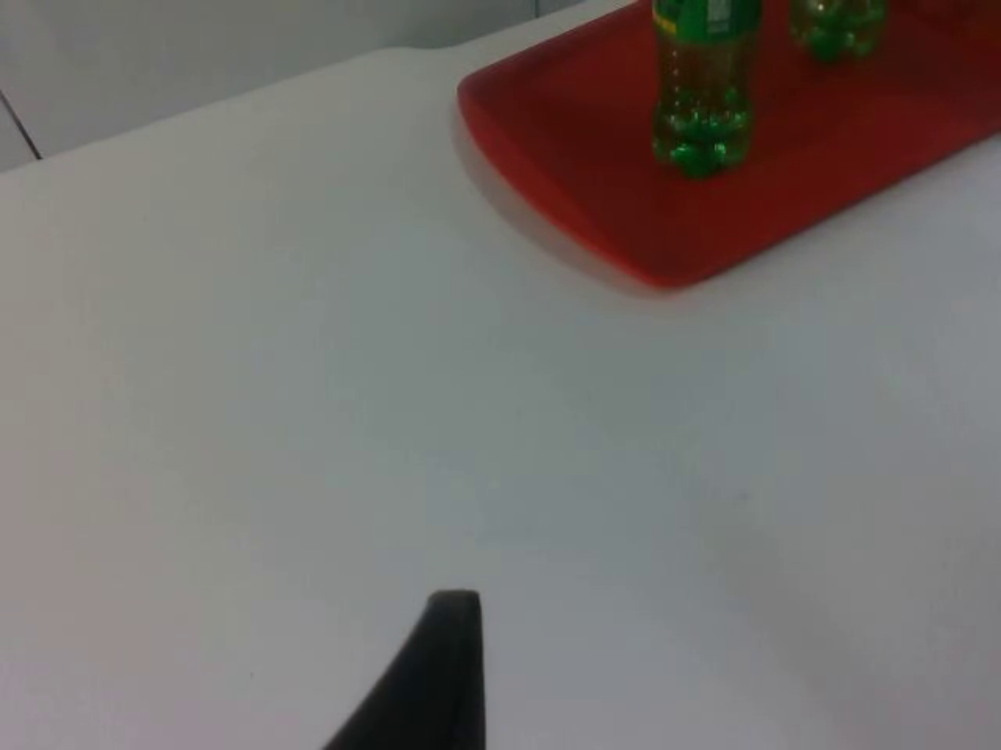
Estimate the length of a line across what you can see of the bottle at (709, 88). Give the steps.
Real span: about 5.1 cm
Endpoints: (660, 88), (748, 88)
Apparent span = 748 - 660 = 88 px
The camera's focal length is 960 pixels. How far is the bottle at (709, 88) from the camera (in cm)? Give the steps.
Distance = focal length * real span / apparent span = 960 * 5.1 / 88 = 55.6 cm
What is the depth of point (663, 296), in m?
0.55
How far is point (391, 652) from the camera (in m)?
0.43
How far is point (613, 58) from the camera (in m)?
0.69
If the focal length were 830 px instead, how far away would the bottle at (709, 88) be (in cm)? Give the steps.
Distance = focal length * real span / apparent span = 830 * 5.1 / 88 = 48.1 cm
